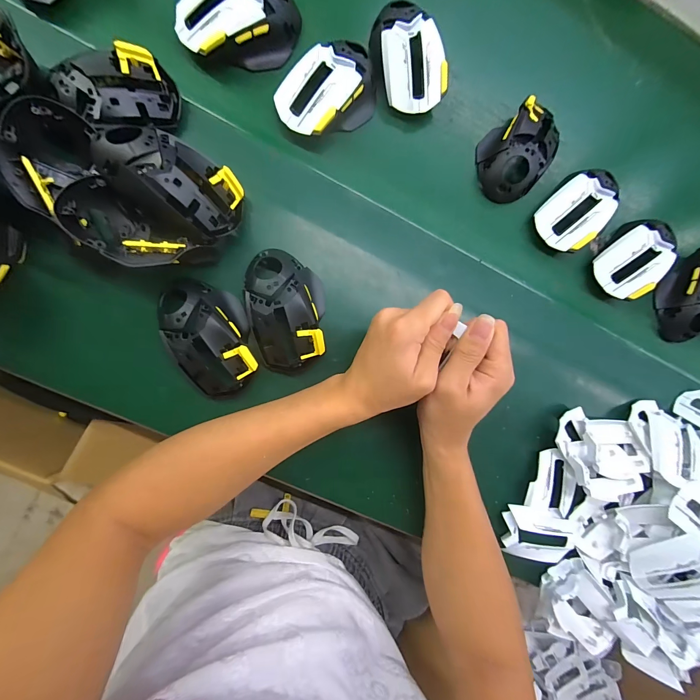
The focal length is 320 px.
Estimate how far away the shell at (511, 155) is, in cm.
34.9
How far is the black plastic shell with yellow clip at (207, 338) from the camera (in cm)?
29.2
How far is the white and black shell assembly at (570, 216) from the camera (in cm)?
35.5
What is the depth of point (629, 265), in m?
0.347
